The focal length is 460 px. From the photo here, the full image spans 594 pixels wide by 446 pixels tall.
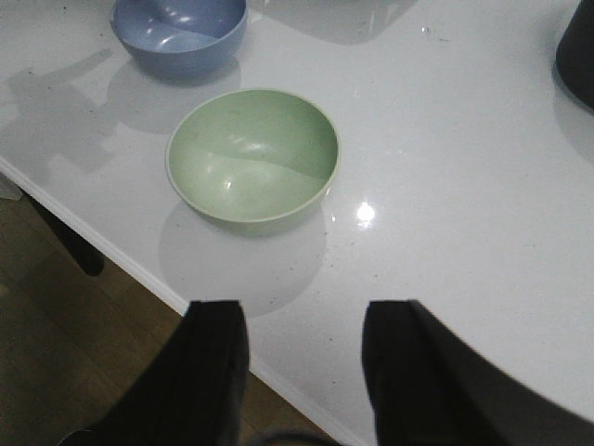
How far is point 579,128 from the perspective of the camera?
17.08 inches

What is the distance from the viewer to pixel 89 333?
112.9 cm

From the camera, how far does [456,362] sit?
8.3 cm

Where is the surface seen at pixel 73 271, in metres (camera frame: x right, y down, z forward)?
(-0.583, 0.157, 1.219)

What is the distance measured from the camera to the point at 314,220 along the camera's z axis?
14.97 inches

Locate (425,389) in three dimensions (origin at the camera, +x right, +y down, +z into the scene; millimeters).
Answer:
(23, 31, 81)

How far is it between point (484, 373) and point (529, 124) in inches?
16.56

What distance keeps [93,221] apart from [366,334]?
334mm

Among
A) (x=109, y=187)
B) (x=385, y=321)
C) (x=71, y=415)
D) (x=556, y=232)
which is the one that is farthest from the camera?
(x=71, y=415)

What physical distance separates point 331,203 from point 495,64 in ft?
0.83

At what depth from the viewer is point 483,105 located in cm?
45.2

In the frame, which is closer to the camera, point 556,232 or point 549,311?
point 549,311

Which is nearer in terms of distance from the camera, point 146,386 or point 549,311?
point 146,386

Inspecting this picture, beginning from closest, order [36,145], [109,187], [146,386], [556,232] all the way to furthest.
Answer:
[146,386] → [556,232] → [109,187] → [36,145]

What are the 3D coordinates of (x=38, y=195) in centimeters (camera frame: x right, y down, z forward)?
(-22.3, -1.4, 40.1)

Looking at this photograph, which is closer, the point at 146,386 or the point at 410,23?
the point at 146,386

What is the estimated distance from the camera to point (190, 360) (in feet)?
0.29

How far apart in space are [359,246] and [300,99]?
0.13 meters

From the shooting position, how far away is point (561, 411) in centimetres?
7.1

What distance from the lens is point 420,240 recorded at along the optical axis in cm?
37.0

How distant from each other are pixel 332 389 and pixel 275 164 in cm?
19.0

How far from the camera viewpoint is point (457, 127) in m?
0.44

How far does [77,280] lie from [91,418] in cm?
35.3
